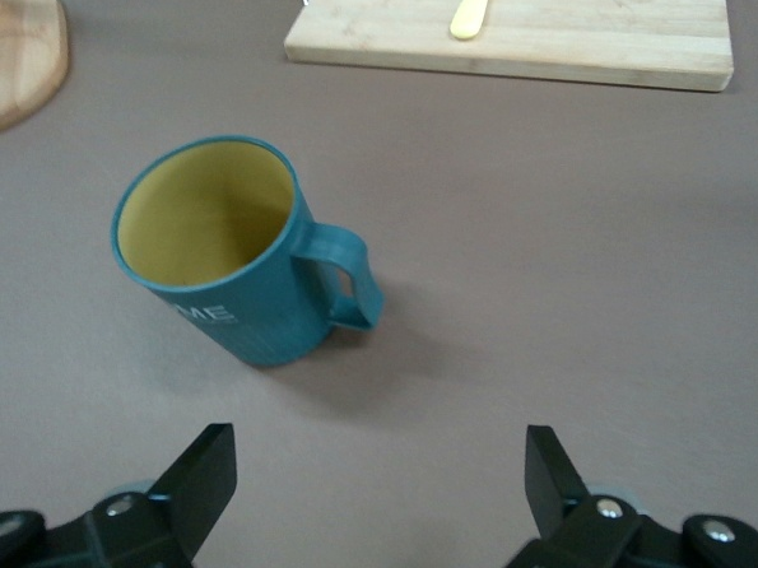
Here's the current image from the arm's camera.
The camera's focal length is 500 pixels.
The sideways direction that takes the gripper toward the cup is left.
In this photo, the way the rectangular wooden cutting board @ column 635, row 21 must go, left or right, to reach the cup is left.
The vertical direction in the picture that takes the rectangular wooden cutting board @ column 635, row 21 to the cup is down.
